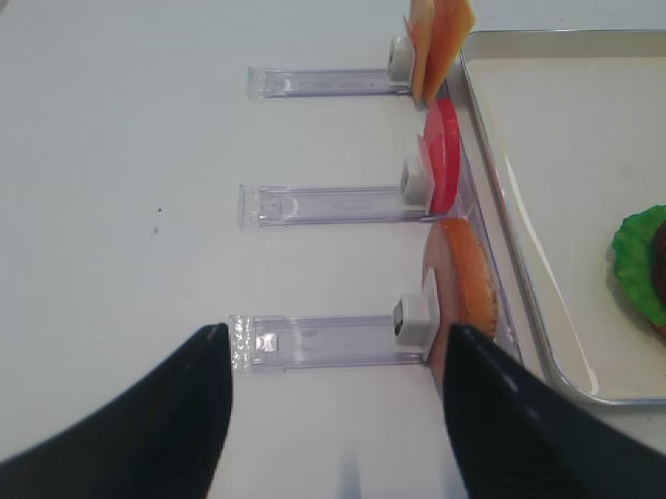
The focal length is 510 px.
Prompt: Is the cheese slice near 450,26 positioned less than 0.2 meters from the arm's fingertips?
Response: nope

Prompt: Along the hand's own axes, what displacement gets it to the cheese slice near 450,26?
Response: right: 0.096 meters, up: 0.069 meters, forward: 0.341 meters

